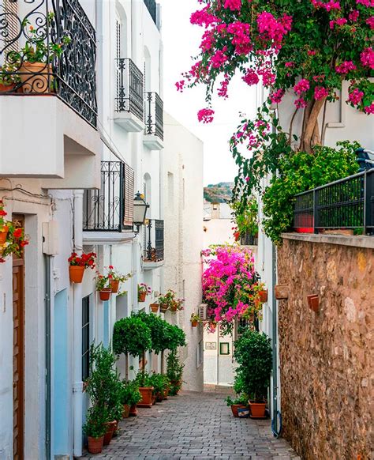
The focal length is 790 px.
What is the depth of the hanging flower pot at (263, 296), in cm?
1670.3
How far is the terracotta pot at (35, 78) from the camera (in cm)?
696.5
